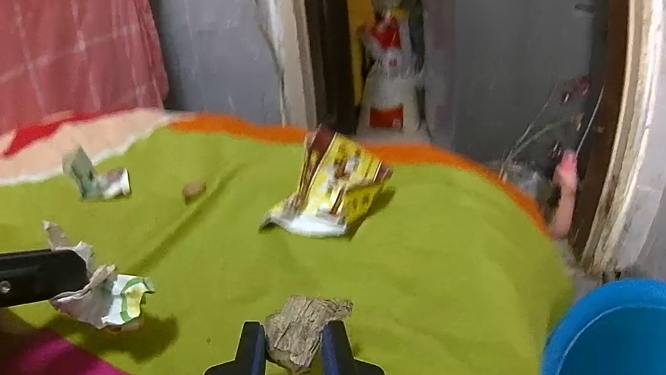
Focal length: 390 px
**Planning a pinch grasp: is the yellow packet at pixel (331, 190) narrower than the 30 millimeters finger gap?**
no

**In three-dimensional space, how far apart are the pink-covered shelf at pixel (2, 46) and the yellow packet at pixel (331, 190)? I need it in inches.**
16.2

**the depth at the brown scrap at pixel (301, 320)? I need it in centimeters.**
12.8

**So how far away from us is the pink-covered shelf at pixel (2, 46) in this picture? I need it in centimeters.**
31.4

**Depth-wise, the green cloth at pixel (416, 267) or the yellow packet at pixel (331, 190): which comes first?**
green cloth

